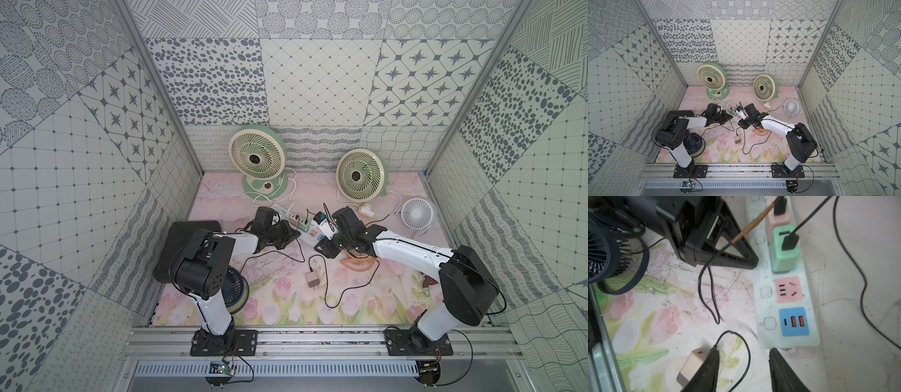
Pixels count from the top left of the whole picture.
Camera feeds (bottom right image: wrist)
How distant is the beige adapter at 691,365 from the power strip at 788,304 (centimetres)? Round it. 17 cm
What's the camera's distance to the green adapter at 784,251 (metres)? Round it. 0.12 m
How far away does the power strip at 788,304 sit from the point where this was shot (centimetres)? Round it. 15 cm
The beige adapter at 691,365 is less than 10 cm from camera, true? no
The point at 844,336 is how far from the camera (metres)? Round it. 0.16 m
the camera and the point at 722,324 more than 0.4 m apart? no
